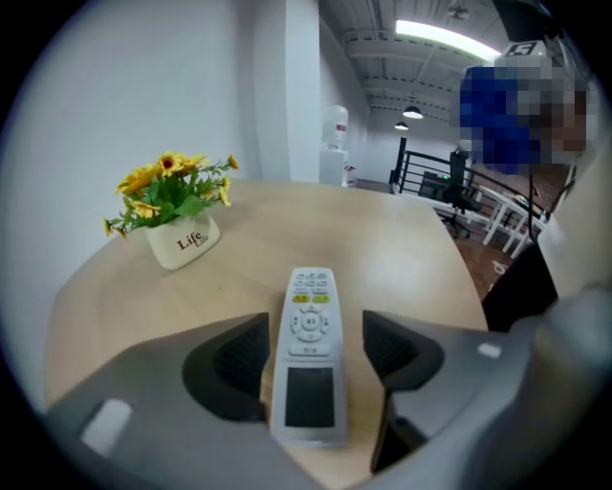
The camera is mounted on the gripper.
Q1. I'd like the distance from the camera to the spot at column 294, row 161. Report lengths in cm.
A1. about 86.9 cm

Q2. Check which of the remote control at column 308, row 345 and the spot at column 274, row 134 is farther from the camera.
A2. the spot at column 274, row 134

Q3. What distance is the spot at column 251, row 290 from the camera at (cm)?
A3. about 15.9 cm

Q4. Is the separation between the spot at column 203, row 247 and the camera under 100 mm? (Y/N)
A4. N

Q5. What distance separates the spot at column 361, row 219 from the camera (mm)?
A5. about 294 mm

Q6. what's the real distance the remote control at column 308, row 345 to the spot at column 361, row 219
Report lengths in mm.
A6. about 261 mm

